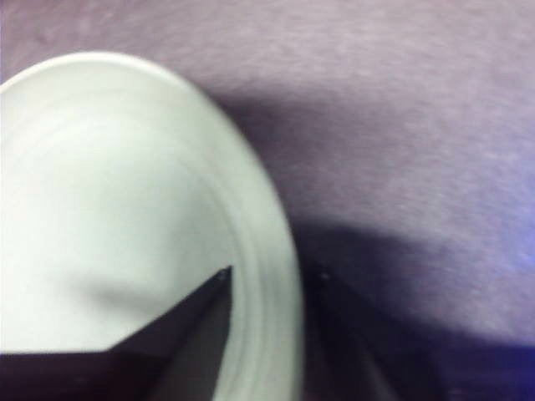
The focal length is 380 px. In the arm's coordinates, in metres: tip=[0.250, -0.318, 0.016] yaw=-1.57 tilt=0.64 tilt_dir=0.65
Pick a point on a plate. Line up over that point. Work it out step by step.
Plate: at (109, 192)
Where the gripper would land: (273, 277)
Offset right in the picture ≈ -0.072 m
Offset up in the picture ≈ 0.035 m
Picture right, in the arm's axes = (cos(yaw), sin(yaw)) = (cos(-1.57), sin(-1.57)) = (0.001, -1.000)
Picture up, in the arm's axes = (-sin(yaw), cos(yaw)) = (1.000, 0.001)
Move = offset right × picture right + offset up × picture up = -0.072 × (0.001, -1.000) + 0.035 × (1.000, 0.001) = (0.035, 0.072) m
New position = tip + move = (0.250, -0.318) + (0.035, 0.072) = (0.285, -0.246) m
Length of the move = √(0.035² + 0.072²) = 0.080 m
Lined up before moving (within 0.02 m)? 0.080 ≥ 0.02, so no
